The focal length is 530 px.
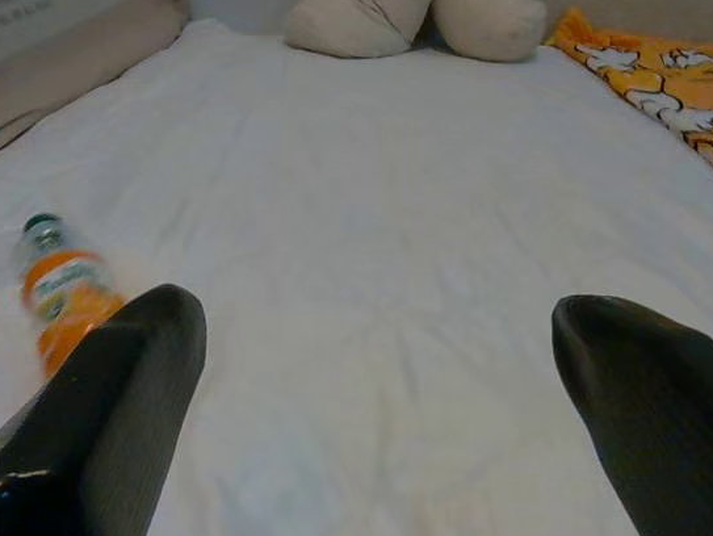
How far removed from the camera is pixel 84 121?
638mm

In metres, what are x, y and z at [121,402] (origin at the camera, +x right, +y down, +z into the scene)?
(-0.029, 0.017, 0.065)

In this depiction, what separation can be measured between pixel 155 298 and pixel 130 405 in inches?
1.15

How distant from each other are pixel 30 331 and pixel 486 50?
87.1 cm

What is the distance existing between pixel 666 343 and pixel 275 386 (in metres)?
0.262

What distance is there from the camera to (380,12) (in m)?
0.931

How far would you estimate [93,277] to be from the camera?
1.026 feet

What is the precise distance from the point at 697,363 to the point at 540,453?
242mm

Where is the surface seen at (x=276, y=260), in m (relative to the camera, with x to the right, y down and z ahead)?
(-0.064, -0.006, 0.422)

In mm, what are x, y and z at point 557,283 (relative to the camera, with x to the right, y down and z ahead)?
(158, 12, 423)

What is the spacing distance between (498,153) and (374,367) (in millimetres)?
391

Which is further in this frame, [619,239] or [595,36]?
[595,36]

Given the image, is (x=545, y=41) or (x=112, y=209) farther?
(x=545, y=41)

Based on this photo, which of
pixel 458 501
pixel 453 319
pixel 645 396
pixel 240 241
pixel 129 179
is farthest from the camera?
pixel 129 179

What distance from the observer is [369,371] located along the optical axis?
33.1 cm

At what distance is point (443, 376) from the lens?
1.090 feet

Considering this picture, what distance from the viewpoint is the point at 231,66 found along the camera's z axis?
85.4cm

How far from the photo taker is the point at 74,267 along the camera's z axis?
12.49 inches

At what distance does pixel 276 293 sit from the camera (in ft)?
1.269

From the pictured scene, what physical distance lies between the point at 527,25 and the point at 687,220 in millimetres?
555

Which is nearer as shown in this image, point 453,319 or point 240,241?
point 453,319

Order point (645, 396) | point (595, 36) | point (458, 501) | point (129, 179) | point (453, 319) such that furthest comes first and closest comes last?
point (595, 36) > point (129, 179) > point (453, 319) > point (458, 501) > point (645, 396)

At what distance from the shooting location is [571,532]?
0.256 meters
